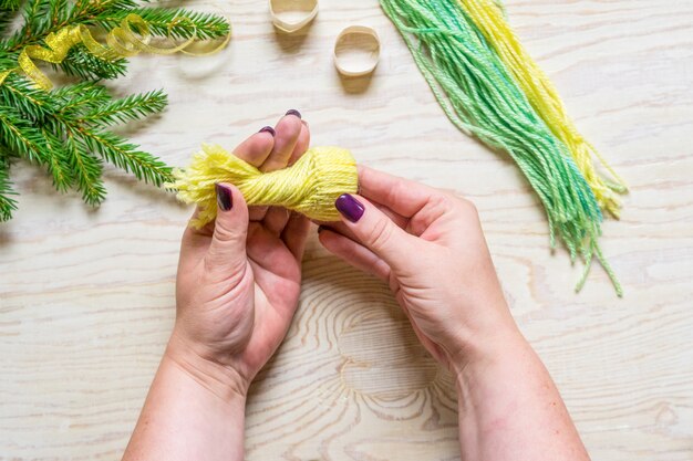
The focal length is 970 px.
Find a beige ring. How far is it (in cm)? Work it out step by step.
Position in the image: (361, 46)
Endpoints: (348, 75), (365, 25)
Apparent size = sqrt((365 - 348)^2 + (75 - 25)^2) = 53 px
Physical size ≈ 3.4 cm
Depth = focal length * physical size / apparent size = 970 * 3.4 / 53 = 62.2 cm
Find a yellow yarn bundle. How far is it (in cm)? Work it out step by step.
Position in the image: (270, 187)
Endpoints: (166, 185), (357, 180)
Apparent size = sqrt((357 - 166)^2 + (185 - 180)^2) = 191 px
Physical size ≈ 10.9 cm
Depth = focal length * physical size / apparent size = 970 * 10.9 / 191 = 55.4 cm
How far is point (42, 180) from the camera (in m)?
0.631
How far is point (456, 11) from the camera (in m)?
0.621
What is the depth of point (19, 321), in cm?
62.4
